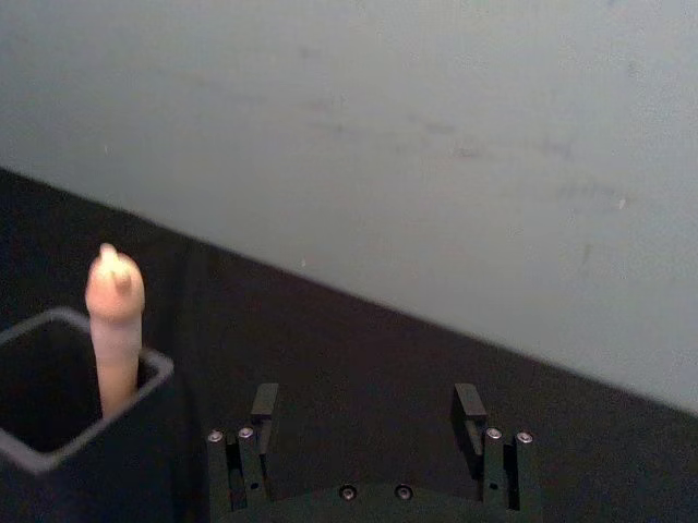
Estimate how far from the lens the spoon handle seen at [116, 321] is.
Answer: about 5.6 inches
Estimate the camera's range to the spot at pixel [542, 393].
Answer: about 13.5 inches
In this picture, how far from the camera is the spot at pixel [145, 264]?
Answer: about 17.4 inches
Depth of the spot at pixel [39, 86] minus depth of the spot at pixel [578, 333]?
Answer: about 6.1 inches
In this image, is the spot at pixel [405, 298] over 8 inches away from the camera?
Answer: yes
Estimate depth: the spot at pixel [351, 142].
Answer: about 15.4 inches
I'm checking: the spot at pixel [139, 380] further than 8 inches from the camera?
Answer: no
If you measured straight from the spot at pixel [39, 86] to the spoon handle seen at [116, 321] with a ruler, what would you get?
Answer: about 21.6 inches
